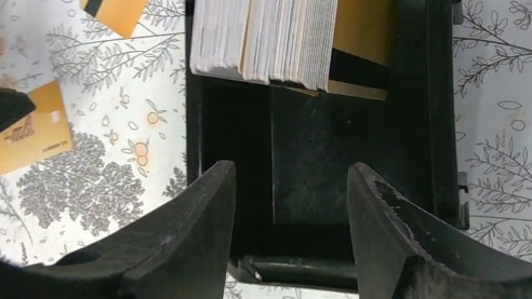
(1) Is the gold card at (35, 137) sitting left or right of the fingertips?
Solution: left
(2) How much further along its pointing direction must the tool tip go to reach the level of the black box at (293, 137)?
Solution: about 0.090 m
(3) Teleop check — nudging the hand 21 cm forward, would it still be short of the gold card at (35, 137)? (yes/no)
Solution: no
